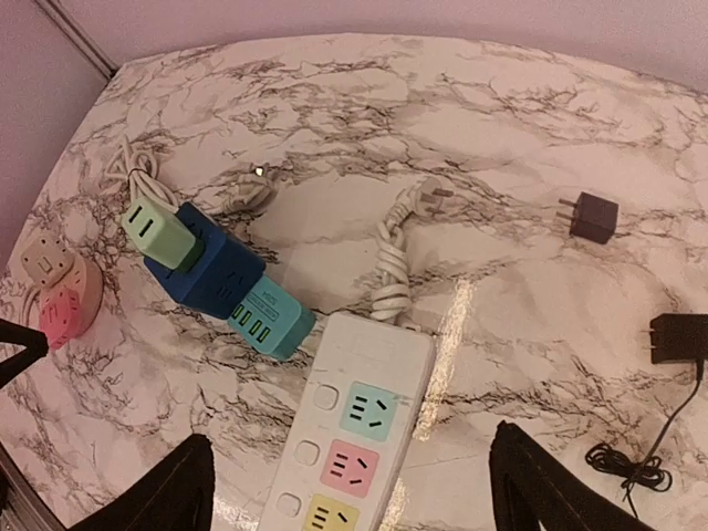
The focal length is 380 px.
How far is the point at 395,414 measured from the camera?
23.4 cm

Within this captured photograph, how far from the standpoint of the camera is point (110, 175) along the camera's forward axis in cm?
44.3

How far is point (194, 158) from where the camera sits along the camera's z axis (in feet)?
1.391

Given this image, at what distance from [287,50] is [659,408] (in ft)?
1.866

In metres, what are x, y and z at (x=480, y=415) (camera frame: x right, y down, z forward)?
(0.097, 0.109, 0.246)

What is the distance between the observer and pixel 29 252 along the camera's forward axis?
1.148 ft

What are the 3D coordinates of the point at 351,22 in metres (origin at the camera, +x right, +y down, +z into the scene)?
(0.008, -0.317, 0.437)

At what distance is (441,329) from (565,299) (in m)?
0.100

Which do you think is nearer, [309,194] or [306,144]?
[309,194]

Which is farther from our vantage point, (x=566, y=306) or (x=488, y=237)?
(x=488, y=237)

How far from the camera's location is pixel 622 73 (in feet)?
1.034

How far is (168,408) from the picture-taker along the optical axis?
311 millimetres

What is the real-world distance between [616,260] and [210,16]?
619 millimetres

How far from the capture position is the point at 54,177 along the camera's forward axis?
1.747 ft

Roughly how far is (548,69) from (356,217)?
0.896ft

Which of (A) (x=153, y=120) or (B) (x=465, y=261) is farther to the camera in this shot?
(A) (x=153, y=120)

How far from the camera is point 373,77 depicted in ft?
1.296

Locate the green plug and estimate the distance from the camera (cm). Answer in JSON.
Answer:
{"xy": [156, 231], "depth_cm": 20.7}
